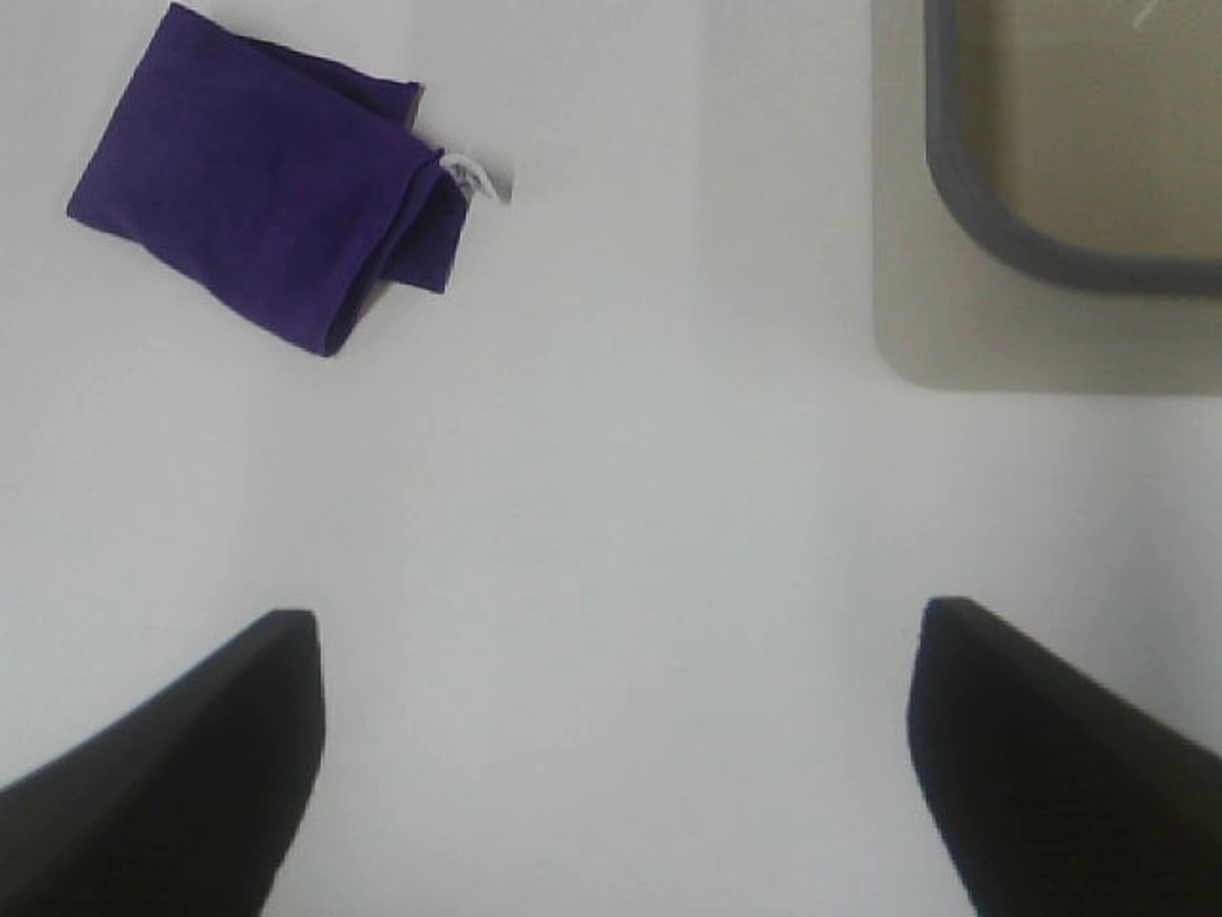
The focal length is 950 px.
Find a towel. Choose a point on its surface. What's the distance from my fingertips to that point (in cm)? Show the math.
Where the fingertips would meet: at (613, 674), depth ≈ 12.0 cm
Towel: at (258, 184), depth ≈ 49.4 cm
Forward = object depth - fingertip depth = 49.4 - 12.0 = 37.4 cm
Right of the fingertips ≈ -18.1 cm
Down from the fingertips ≈ -15.5 cm
Total distance = sqrt(forward^2 + right^2 + down^2) = sqrt(37.4^2 + (-18.1)^2 + (-15.5)^2) = 44.3 cm
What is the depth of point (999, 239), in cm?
25.6
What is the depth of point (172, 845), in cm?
8.3
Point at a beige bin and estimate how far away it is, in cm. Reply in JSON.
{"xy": [993, 354], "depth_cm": 37.1}
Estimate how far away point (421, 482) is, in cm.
48.4
